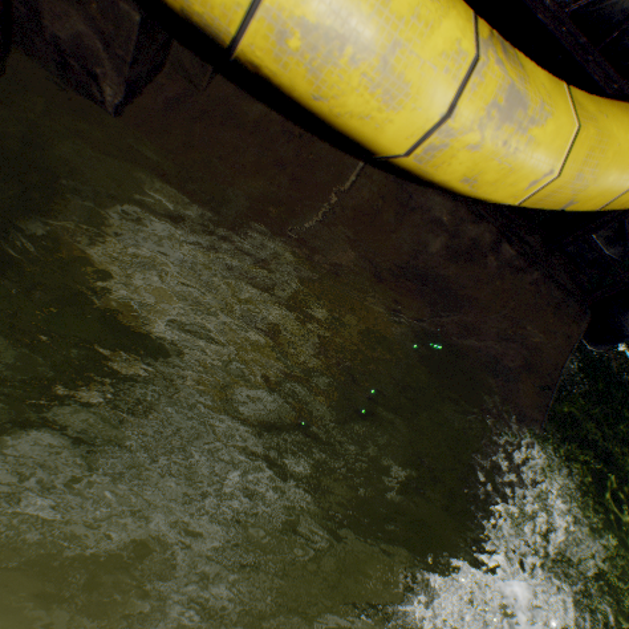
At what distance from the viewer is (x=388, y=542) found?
188 centimetres

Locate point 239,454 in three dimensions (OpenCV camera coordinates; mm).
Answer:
(-262, 490, 1476)

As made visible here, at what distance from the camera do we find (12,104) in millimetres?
1352

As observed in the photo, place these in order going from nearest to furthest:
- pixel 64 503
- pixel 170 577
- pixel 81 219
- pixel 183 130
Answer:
pixel 64 503 → pixel 170 577 → pixel 81 219 → pixel 183 130

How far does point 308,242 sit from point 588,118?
102cm

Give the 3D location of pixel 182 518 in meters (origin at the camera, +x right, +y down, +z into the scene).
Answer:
(-0.40, 0.62, 1.28)

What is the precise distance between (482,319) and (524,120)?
3.42 feet

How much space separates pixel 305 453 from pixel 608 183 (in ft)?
4.67

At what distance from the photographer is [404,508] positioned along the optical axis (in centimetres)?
157

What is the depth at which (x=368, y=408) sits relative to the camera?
1636 millimetres

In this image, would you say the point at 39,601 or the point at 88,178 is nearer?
the point at 39,601

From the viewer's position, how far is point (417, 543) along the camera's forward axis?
5.99 ft

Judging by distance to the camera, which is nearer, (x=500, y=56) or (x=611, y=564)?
(x=500, y=56)

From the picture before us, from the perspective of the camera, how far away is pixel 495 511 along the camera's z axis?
1.77 m

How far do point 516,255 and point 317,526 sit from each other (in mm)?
1550

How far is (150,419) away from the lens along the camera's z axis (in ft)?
4.37

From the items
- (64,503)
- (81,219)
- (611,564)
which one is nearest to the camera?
(64,503)

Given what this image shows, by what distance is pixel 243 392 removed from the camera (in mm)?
1400

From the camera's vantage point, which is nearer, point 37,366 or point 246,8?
point 246,8

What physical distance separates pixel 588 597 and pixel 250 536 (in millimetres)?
11772

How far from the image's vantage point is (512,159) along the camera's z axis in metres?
1.23

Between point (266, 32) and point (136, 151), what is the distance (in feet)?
2.55

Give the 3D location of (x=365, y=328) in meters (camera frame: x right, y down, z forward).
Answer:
(0.21, 0.06, 1.76)
